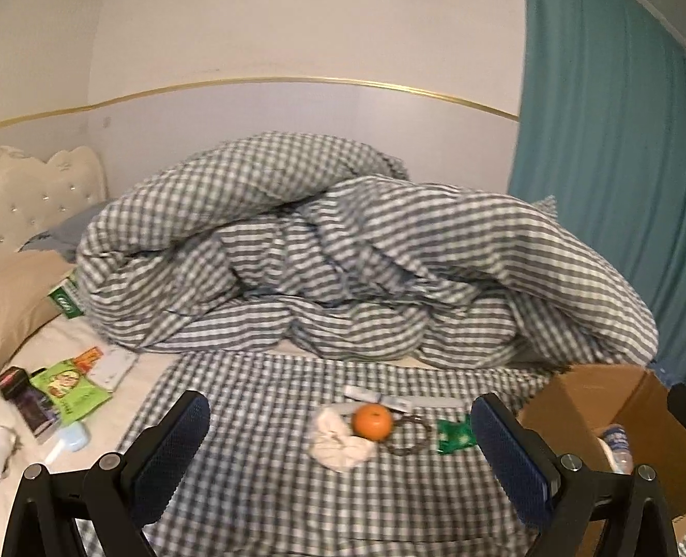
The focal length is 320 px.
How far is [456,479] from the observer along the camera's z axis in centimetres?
35.7

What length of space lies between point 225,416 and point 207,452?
74 millimetres

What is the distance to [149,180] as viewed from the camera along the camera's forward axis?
1.382ft

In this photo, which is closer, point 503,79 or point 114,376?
point 114,376

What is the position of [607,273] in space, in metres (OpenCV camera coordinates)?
(0.440, -0.020, 0.398)

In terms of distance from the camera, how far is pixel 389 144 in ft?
4.054

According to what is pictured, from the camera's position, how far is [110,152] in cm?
118.9

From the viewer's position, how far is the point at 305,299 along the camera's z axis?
0.575 meters

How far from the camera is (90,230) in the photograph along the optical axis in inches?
14.10

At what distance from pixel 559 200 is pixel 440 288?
4.435ft

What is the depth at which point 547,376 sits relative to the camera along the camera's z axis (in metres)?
0.510

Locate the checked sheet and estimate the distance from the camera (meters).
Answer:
(259,519), 0.289 meters

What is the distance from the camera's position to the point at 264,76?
1.099 m

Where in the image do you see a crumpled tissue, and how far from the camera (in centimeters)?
[339,444], 38.7 centimeters

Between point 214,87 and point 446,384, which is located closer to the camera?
point 446,384

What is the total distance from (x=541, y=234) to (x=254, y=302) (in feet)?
1.625

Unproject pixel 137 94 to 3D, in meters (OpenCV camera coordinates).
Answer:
(-0.943, -0.886, 1.075)

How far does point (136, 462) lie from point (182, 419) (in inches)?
0.94

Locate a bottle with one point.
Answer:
(616, 441)

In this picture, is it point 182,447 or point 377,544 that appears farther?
point 377,544
